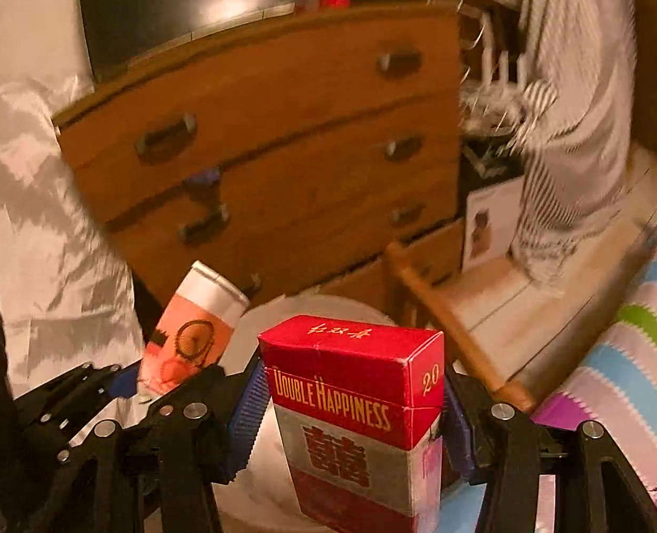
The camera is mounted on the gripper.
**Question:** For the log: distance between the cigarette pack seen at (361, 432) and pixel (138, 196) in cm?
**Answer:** about 50.9 cm

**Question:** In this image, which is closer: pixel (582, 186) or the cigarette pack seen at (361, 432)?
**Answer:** the cigarette pack seen at (361, 432)

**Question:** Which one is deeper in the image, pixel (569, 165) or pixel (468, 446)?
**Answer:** pixel (569, 165)

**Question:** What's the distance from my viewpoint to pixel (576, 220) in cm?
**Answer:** about 92.2 cm

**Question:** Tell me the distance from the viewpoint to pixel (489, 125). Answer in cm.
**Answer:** about 71.1 cm

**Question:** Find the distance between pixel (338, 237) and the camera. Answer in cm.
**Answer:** about 69.8 cm

